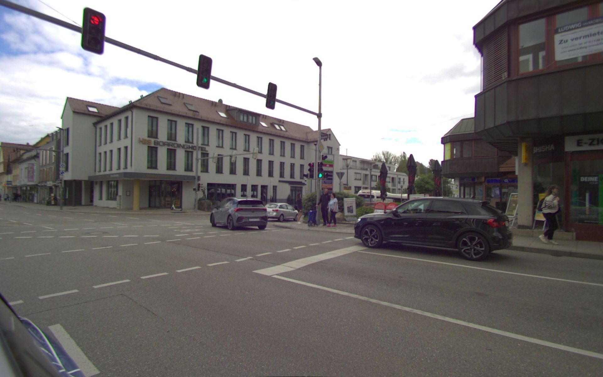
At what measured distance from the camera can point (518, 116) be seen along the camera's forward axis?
32.1 feet

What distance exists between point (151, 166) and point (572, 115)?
34.2 meters

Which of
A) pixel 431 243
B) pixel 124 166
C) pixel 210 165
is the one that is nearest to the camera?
pixel 431 243

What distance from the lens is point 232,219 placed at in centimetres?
1425

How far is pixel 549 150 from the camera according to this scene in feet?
35.0

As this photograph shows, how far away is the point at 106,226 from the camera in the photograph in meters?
15.2

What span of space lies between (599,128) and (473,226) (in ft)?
19.4

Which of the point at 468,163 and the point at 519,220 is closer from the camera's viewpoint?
the point at 519,220

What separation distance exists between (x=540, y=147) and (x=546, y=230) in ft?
11.7

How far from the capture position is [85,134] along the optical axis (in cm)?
3990

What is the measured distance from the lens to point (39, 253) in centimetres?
782

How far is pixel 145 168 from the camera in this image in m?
33.0

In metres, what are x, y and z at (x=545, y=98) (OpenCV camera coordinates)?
(7.44, -2.58, 9.38)

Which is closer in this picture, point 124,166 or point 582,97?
point 582,97

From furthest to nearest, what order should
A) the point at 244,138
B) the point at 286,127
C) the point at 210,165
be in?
the point at 286,127 → the point at 244,138 → the point at 210,165

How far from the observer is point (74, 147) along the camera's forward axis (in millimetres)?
38941

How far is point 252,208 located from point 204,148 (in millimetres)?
26603

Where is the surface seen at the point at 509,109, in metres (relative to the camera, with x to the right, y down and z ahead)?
(6.73, -2.39, 9.93)

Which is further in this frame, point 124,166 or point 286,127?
point 286,127

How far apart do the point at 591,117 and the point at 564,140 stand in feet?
4.77

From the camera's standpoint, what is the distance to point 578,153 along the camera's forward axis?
979 cm

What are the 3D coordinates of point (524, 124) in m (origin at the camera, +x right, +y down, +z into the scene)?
(7.12, -1.89, 9.78)

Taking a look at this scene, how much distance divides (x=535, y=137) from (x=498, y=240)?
5.90 meters
